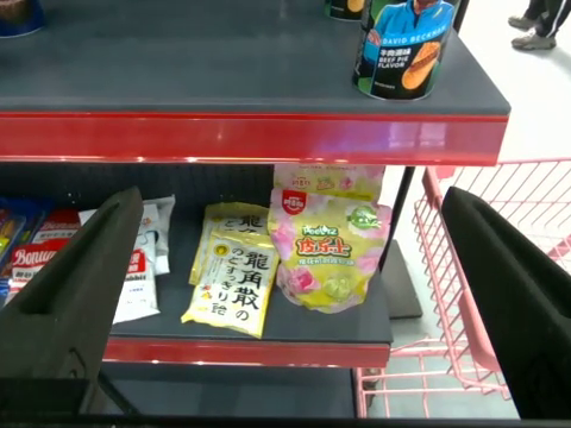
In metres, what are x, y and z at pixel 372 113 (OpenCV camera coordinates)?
(0.067, -0.078, 0.308)

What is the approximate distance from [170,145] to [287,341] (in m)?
0.41

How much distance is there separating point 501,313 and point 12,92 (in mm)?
380

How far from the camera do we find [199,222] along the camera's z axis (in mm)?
768

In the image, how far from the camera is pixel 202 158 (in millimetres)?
316

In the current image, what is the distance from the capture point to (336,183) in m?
0.62

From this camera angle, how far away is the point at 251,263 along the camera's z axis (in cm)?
68.1

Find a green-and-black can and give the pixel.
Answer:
[403, 48]

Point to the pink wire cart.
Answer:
[479, 337]

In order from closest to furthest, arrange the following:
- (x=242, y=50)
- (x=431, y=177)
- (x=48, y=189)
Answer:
1. (x=242, y=50)
2. (x=431, y=177)
3. (x=48, y=189)

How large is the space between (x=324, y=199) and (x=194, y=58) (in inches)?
10.77

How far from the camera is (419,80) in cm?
30.2

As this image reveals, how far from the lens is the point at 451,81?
0.33m

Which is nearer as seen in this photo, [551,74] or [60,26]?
[60,26]

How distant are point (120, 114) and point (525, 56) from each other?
2.73 metres

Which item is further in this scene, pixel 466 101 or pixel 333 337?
pixel 333 337

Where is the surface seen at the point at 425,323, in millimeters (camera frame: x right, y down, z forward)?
(413, 329, 1188)

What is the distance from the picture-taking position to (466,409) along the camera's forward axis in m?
0.99

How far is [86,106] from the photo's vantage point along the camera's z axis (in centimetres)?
30.2
